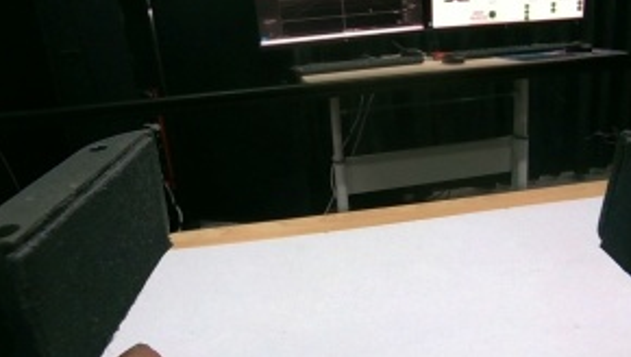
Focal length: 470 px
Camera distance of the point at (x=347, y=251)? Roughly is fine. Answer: Approx. 0.5 metres.
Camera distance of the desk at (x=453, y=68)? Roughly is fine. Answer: Approx. 1.4 metres.
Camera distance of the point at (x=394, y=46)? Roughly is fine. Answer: Approx. 1.9 metres.
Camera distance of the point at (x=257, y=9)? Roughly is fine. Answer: Approx. 1.7 metres.
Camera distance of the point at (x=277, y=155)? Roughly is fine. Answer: Approx. 2.2 metres.
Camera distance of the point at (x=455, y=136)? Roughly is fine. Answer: Approx. 2.4 metres.
